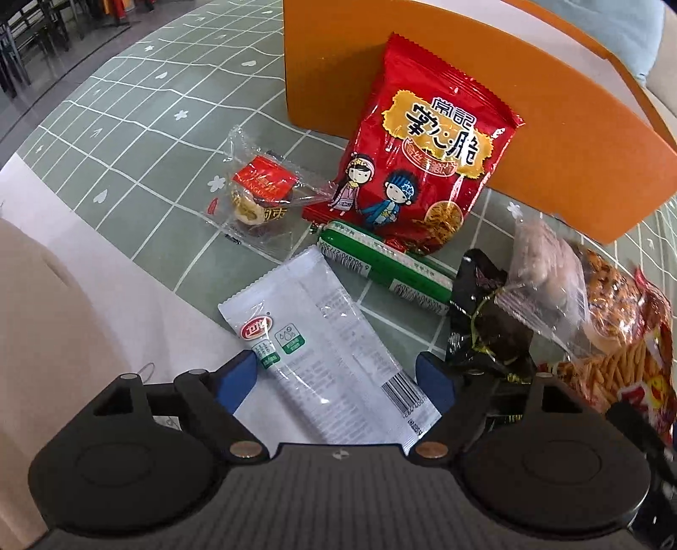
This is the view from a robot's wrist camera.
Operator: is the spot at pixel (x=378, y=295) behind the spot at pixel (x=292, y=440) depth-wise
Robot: yes
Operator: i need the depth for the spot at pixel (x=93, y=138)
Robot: roughly 21.4 centimetres
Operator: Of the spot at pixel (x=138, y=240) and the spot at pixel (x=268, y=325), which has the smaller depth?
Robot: the spot at pixel (x=268, y=325)
